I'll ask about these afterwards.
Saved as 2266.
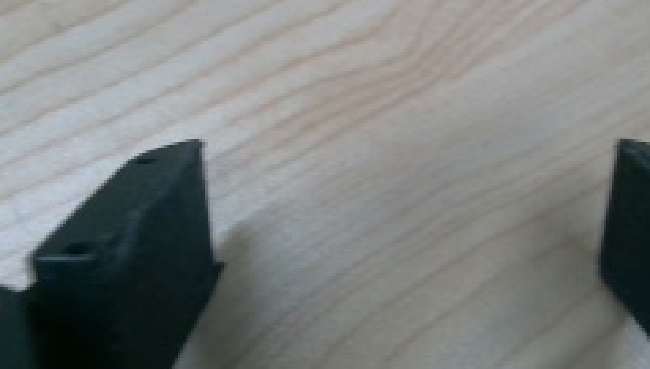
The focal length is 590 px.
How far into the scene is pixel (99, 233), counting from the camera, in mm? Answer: 69
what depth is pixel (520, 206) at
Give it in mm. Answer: 108
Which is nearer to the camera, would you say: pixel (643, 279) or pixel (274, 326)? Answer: pixel (643, 279)
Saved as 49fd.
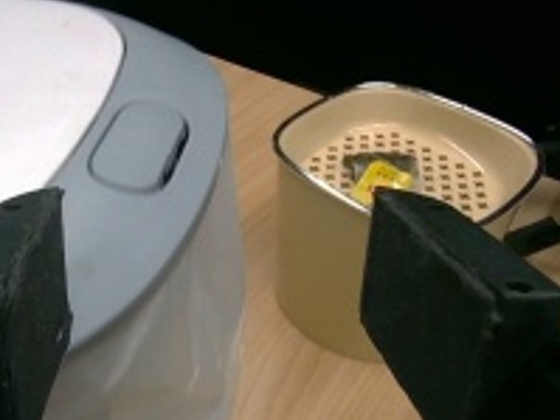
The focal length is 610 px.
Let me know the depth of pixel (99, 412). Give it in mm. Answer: 138
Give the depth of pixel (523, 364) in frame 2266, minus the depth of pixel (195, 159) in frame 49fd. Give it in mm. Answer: -71
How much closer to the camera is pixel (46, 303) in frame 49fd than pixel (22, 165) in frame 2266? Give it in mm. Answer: 28
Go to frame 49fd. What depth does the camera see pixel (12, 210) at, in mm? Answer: 94
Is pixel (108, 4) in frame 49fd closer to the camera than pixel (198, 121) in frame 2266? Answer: No
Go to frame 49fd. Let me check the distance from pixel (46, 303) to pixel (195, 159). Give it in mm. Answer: 82
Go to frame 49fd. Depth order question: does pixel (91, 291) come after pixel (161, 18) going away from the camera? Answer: No
